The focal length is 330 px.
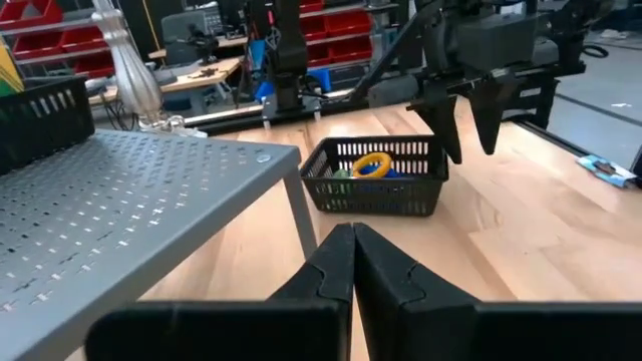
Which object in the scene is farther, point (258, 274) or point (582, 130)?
point (582, 130)

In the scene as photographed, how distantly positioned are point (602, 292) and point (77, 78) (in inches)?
17.75

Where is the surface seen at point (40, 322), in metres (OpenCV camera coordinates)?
(-0.097, 0.048, 0.111)

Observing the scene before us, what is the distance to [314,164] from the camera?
401 mm

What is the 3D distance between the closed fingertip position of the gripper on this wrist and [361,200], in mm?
249

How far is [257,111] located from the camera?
0.739 m

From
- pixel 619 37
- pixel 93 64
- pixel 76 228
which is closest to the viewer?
pixel 76 228

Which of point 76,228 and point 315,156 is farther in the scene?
point 315,156

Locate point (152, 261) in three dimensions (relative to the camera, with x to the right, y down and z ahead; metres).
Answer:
(-0.071, 0.032, 0.134)

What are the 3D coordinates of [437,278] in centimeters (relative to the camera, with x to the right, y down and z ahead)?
(2.4, 2.0, 6.8)

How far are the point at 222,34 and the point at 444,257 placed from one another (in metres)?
3.905

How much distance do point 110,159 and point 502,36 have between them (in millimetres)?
321

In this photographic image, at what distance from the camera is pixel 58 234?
0.541 ft

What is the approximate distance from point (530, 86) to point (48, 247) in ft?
2.723

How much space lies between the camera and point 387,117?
63.1 cm

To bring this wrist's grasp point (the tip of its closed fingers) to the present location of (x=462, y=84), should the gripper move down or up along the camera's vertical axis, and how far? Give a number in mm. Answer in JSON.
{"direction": "up", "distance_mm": 116}

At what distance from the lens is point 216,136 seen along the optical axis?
69.1 centimetres

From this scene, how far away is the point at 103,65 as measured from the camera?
357.8 centimetres

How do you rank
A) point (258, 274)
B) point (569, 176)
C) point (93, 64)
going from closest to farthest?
point (258, 274), point (569, 176), point (93, 64)

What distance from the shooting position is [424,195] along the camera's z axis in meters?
0.329

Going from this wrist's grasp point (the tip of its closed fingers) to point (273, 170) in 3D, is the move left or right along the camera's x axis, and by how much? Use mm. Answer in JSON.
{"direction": "left", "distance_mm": 40}

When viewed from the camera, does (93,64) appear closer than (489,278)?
No

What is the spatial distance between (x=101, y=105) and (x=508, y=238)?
2.220 metres

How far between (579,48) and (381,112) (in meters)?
0.448

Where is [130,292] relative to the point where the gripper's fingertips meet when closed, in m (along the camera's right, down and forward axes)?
(-0.085, 0.023, 0.016)

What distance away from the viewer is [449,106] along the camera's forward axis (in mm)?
310

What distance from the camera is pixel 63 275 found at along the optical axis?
0.133 metres
